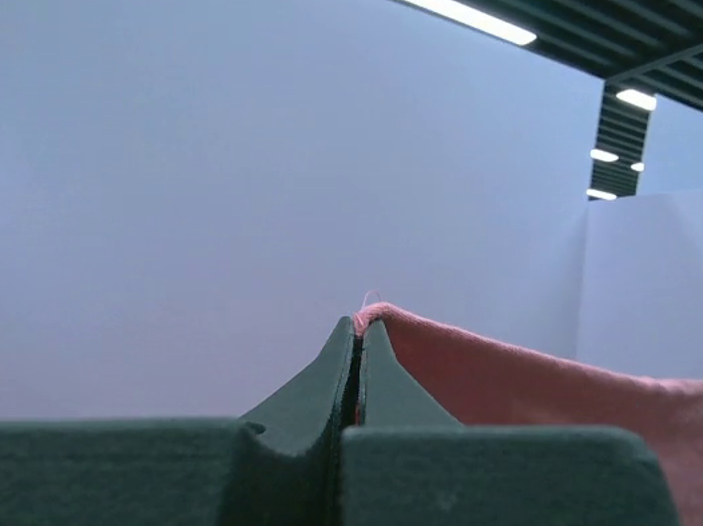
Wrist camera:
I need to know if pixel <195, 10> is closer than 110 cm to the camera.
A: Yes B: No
A

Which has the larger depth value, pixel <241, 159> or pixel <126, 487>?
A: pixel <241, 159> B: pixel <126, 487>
A

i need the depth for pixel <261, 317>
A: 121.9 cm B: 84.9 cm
B

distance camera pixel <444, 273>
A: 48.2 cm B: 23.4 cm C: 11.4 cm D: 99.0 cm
D

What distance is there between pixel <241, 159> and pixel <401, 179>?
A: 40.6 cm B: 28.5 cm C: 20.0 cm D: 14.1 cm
B

